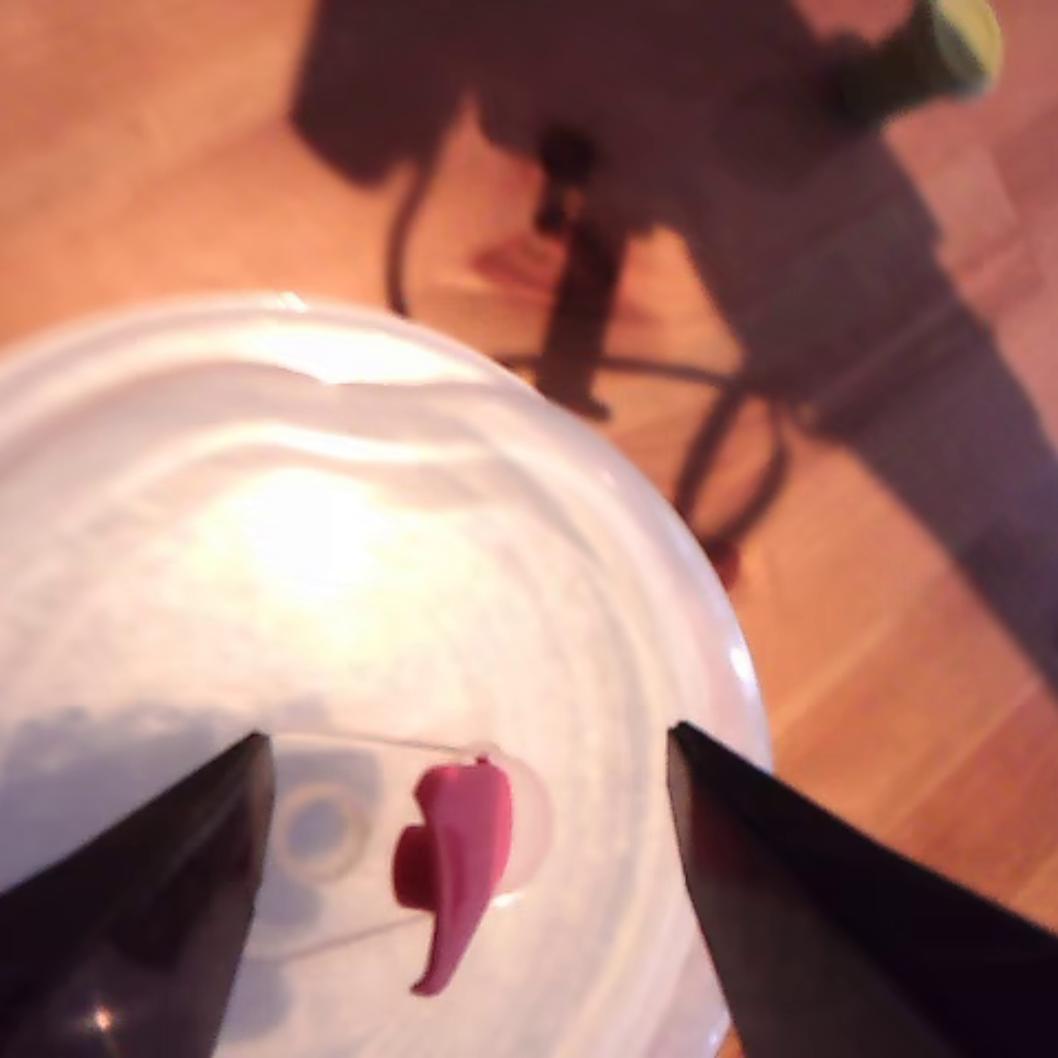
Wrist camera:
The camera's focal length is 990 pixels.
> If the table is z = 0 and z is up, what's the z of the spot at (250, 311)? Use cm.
1.6 cm
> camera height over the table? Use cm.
21.6 cm
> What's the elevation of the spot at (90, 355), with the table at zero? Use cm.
1.7 cm
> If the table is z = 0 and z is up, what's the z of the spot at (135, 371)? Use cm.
1.7 cm
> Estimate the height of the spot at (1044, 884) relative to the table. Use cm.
0.0 cm
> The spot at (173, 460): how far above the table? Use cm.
1.6 cm
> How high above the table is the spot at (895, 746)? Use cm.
0.0 cm
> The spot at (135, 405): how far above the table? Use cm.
1.8 cm
